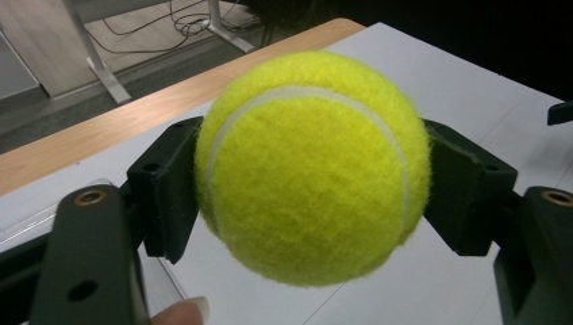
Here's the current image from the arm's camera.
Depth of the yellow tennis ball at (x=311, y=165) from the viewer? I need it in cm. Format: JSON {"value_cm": 7.1}
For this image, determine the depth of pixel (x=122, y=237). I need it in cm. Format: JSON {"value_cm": 6.2}
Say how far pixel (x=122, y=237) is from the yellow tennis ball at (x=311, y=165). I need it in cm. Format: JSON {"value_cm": 4.5}
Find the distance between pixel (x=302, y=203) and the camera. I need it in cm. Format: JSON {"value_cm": 7.3}
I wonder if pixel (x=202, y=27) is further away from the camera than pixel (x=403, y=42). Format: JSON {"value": true}
